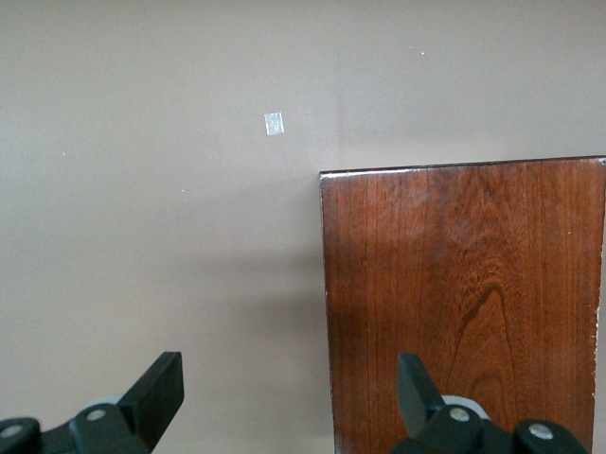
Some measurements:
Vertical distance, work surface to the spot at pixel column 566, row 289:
208 millimeters.
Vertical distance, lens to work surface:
546 millimeters.
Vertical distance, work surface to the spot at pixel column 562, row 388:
207 millimeters.
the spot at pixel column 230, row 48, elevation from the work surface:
0 millimeters.
